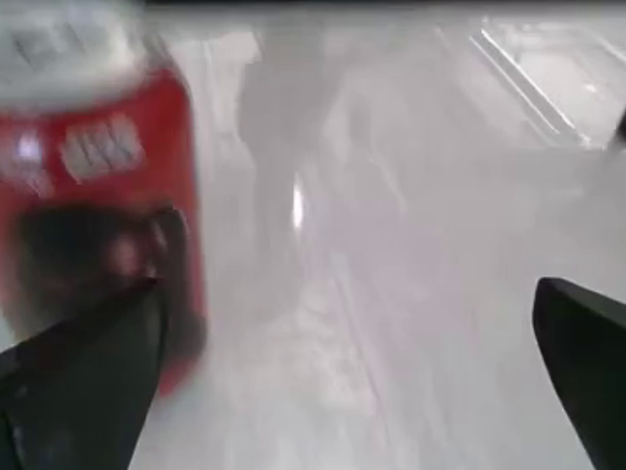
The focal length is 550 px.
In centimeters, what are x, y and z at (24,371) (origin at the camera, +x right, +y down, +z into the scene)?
(-3.5, 1.7, 6.7)

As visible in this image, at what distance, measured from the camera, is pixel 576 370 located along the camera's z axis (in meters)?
0.096

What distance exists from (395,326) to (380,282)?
2.4cm

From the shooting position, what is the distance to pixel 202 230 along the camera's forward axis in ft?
0.874

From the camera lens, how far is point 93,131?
0.395 feet

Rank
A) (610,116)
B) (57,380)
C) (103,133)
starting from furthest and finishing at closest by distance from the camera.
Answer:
(610,116)
(103,133)
(57,380)

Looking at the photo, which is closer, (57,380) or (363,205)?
(57,380)

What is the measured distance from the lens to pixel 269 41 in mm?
421

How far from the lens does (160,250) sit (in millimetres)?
149

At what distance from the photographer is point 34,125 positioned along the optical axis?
0.116 metres

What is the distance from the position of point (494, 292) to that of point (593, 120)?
0.602 ft

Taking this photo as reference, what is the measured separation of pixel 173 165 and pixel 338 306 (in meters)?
0.118

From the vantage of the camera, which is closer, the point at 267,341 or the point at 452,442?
the point at 452,442

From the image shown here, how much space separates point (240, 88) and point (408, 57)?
135 millimetres

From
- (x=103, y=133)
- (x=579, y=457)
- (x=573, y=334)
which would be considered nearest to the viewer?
(x=573, y=334)

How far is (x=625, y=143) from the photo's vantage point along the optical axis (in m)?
0.339

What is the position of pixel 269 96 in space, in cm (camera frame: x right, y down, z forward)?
(-2.9, -9.3, 36.0)

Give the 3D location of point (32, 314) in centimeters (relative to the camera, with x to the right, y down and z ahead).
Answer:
(-7.8, 2.2, 15.0)

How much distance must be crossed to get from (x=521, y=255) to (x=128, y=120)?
0.203 m

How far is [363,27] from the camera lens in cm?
44.8

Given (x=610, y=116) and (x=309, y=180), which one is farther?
(x=610, y=116)

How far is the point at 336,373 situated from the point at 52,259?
11.8 centimetres

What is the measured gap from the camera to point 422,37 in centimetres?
43.7
